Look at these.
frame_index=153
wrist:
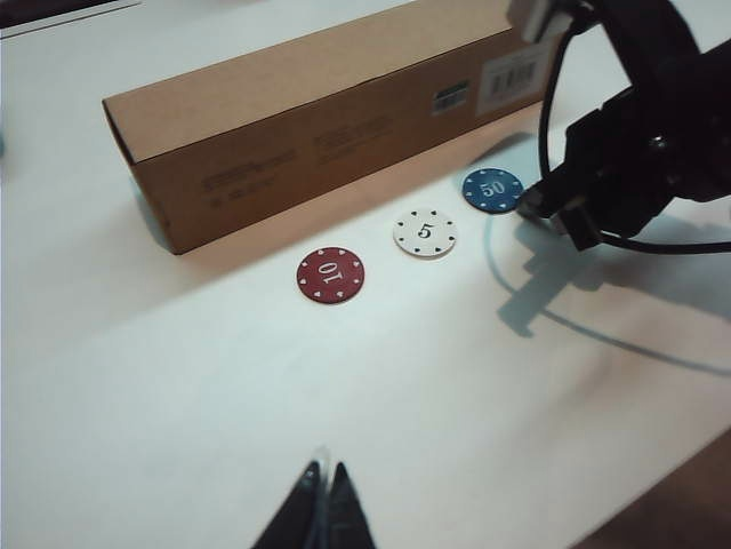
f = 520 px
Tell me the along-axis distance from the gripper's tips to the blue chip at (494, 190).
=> 25.1 centimeters
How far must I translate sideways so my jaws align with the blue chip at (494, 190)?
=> right by 8.2 centimeters
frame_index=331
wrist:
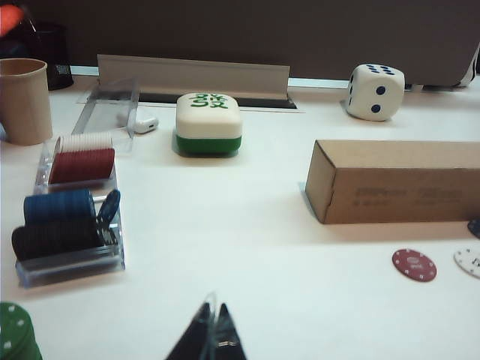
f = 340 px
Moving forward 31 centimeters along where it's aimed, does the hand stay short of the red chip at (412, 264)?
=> no
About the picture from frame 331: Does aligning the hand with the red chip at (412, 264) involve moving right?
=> yes
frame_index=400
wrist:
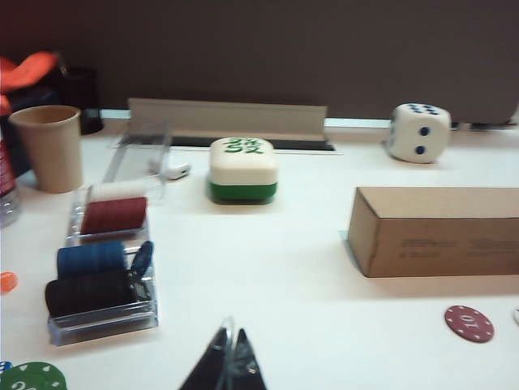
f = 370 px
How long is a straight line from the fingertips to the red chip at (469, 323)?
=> 28.9 centimeters
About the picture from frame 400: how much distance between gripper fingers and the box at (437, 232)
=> 29.6 centimeters
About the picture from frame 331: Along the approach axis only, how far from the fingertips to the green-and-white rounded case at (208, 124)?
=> 33.8 centimeters
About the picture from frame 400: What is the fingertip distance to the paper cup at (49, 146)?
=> 42.1 centimeters
